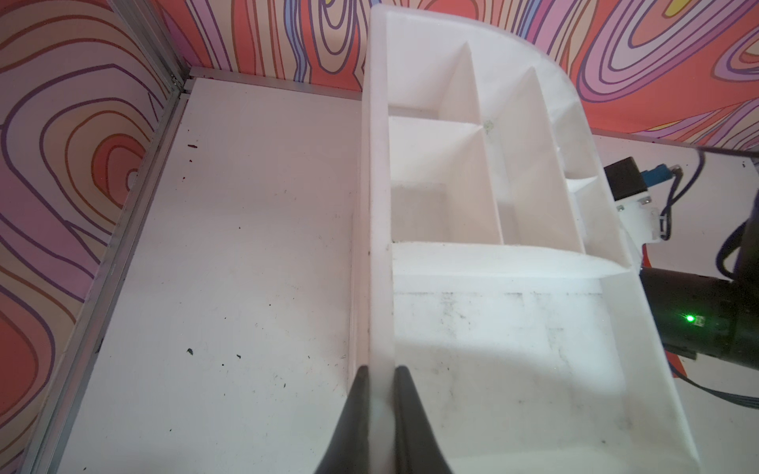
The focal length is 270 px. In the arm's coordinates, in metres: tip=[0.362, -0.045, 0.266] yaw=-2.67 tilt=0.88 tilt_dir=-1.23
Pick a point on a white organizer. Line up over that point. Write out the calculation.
White organizer: pixel (499, 298)
Spot straight below the gripper: (381, 382)
Offset right in the image ≈ 0.083 m
Offset up in the image ≈ 0.039 m
Image right, in the arm's axes = (cos(yaw), sin(yaw)) = (cos(-2.67), sin(-2.67)) = (-0.891, -0.454)
Image up, in the arm's axes = (-sin(yaw), cos(yaw)) = (0.454, -0.891)
Move = offset right × image right + offset up × image up = 0.083 × (-0.891, -0.454) + 0.039 × (0.454, -0.891) = (-0.056, -0.072) m
Goal = tip + move = (0.362, -0.045) + (-0.056, -0.072) = (0.306, -0.117) m
Length of the move = √((-0.056)² + (-0.072)²) = 0.091 m
Already lined up (within 0.02 m)? 0.091 ≥ 0.02, so no
